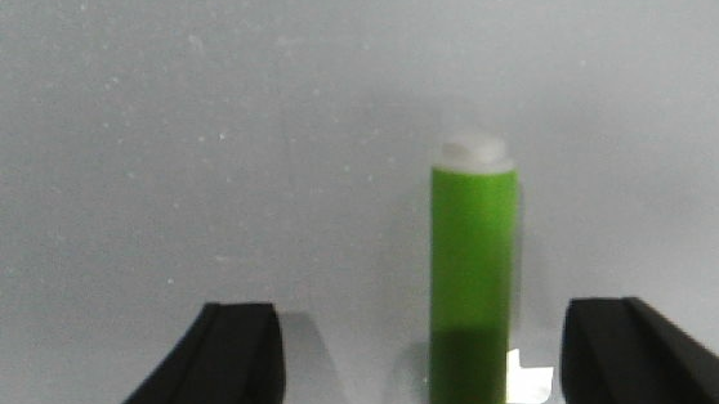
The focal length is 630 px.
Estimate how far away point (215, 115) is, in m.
0.120
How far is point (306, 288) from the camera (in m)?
0.126
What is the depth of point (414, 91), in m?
0.121
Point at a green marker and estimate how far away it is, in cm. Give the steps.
Pixel: (473, 171)
Endpoints: (430, 318), (507, 319)
Size in the image = √((507 - 430)² + (319 - 318)²) = 77 px
Actual size ≈ 1.5 cm
Distance = focal length × actual size / size in the image = 630 × 1.5 / 77 = 12.3 cm
